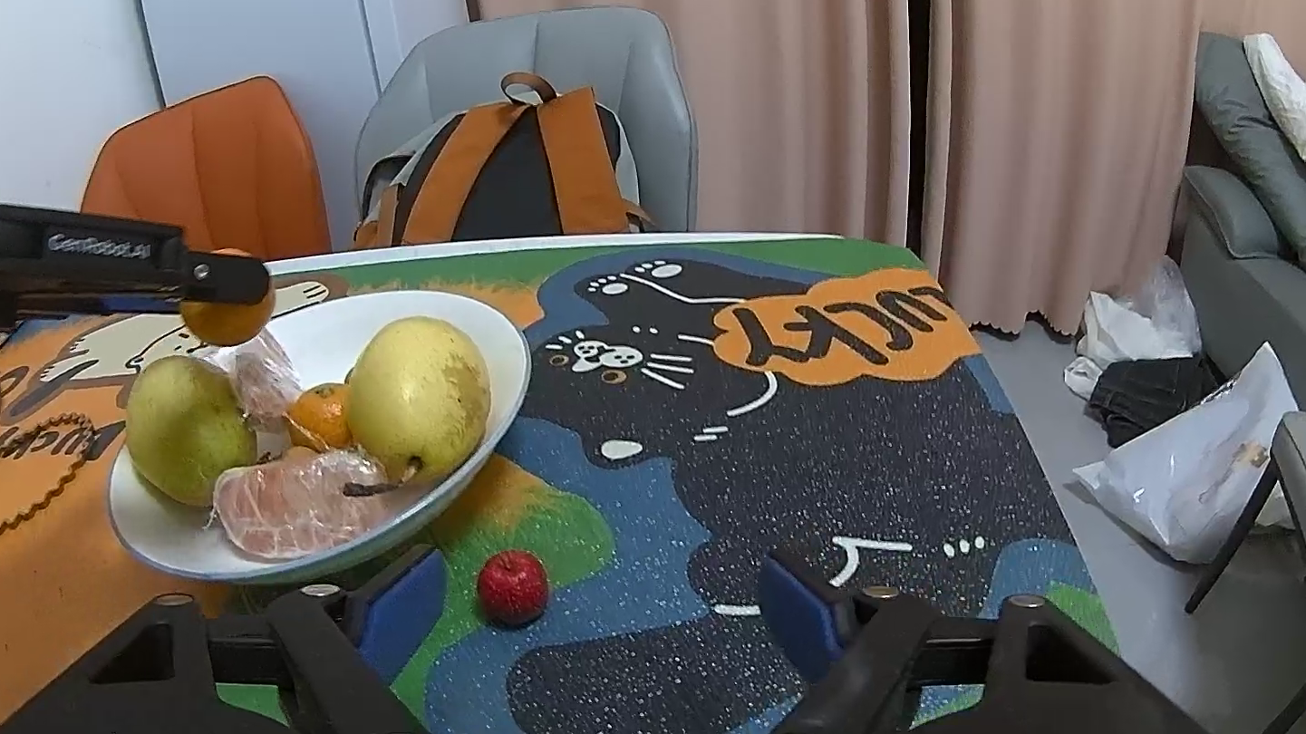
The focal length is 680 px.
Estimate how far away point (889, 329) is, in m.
0.35
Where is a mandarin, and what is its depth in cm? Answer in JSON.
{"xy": [226, 322], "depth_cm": 23.2}
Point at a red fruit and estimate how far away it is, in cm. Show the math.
Position in the image: (511, 586)
Edges: (476, 589), (549, 589)
Size in the image = 549 - 476 = 73 px
Physical size ~ 2.5 cm
Distance = focal length * physical size / size in the image = 680 * 2.5 / 73 = 23.3 cm
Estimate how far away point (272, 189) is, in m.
1.01
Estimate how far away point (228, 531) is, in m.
0.24
